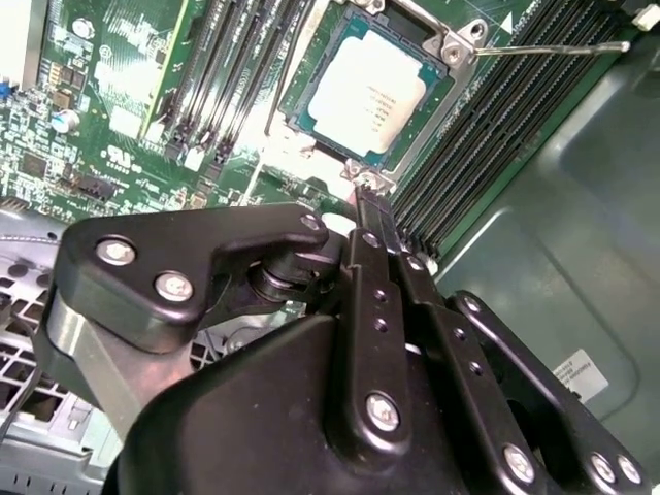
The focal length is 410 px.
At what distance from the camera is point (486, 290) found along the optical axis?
0.20 meters

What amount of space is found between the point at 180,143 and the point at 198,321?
0.457 ft

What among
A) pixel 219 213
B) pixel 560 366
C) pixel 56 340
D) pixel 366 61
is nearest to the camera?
pixel 56 340

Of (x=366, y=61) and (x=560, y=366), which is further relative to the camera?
(x=366, y=61)

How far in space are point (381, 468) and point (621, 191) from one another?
15.5cm

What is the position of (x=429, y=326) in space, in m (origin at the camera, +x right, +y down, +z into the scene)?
(0.025, 0.020, 0.100)

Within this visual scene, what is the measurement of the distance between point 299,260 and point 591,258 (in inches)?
4.69

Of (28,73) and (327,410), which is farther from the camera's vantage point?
(28,73)

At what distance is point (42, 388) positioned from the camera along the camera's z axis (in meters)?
0.22

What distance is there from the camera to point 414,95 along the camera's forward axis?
18.3 centimetres

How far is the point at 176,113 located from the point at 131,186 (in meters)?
0.05

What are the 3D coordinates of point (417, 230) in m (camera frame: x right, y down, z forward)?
(0.049, -0.008, 0.227)

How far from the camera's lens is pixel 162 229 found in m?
0.09

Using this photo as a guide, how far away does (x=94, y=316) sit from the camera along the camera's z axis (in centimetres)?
7.1

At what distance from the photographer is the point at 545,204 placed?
19.1 centimetres

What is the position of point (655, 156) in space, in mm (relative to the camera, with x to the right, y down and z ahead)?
(124, -33, 153)

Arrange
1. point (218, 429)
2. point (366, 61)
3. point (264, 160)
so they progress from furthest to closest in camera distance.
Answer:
1. point (264, 160)
2. point (366, 61)
3. point (218, 429)

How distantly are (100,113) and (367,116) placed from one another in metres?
0.13

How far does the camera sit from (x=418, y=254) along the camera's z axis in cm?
22.0

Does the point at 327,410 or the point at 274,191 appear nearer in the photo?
the point at 327,410

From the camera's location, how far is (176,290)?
7.3 centimetres

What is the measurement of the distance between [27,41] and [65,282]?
6.27 inches

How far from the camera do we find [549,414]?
0.10 metres
